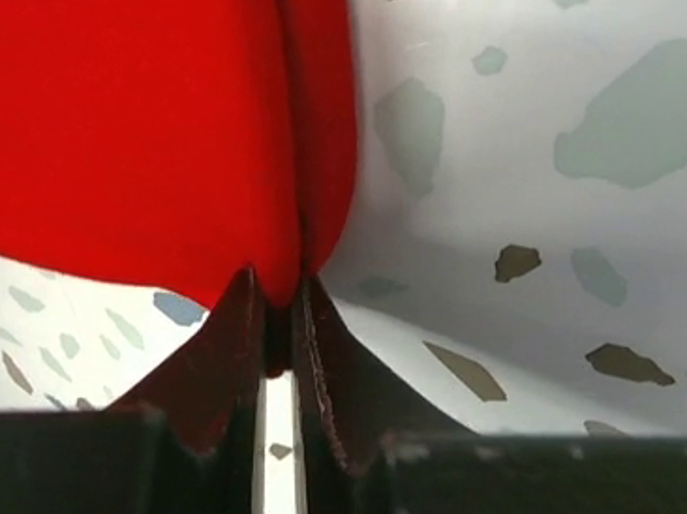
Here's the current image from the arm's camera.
Judging by eye, pixel column 625, row 323 is 12.4 centimetres from the camera.
Along the camera's viewing axis, pixel column 595, row 297 is 12.3 centimetres out.
The real-world distance between pixel column 625, row 323 and pixel column 558, row 115 is approximately 3.8 centimetres.
Pixel column 601, row 111 appears at a camera distance of 10.4 centimetres.
The camera sees pixel column 558, row 115 at a depth of 10.8 centimetres.
The actual distance between pixel column 94, row 374 and pixel column 650, row 248 is close to 18.4 centimetres.
